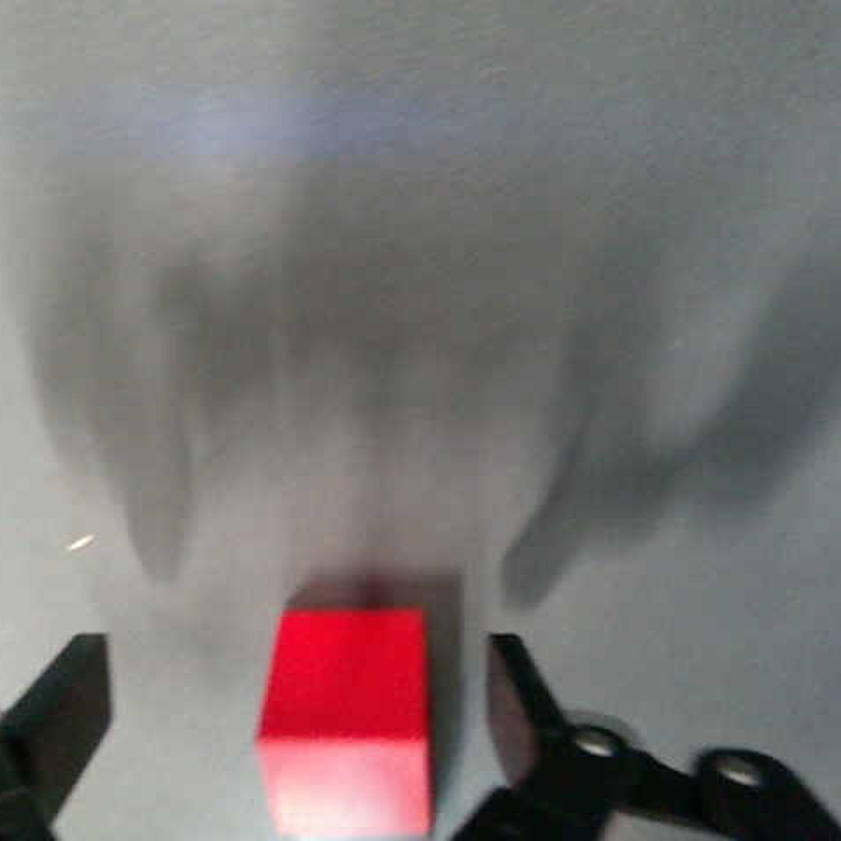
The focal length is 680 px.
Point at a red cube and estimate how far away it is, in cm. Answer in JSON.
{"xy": [342, 743], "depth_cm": 13.2}
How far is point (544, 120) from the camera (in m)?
0.11
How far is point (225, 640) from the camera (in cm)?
17.4
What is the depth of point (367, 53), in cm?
10.4
